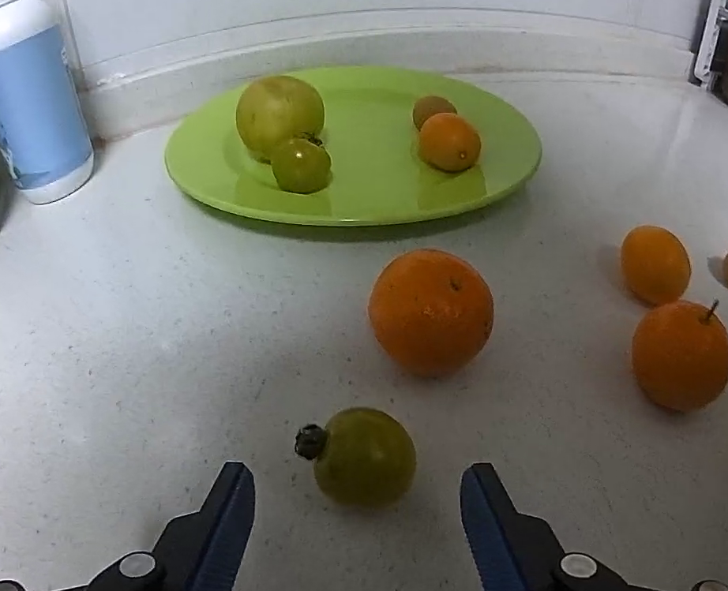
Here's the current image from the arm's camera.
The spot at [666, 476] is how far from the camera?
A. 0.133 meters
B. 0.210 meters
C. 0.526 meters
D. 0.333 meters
A.
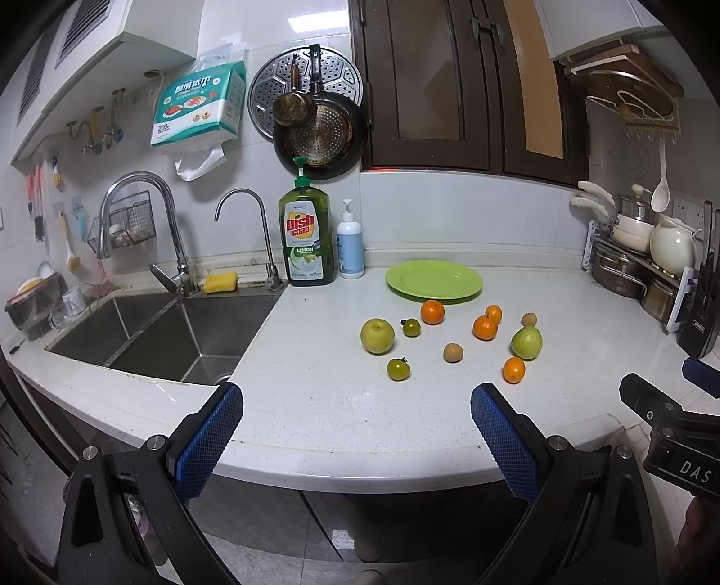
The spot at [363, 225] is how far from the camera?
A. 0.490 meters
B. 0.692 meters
B.
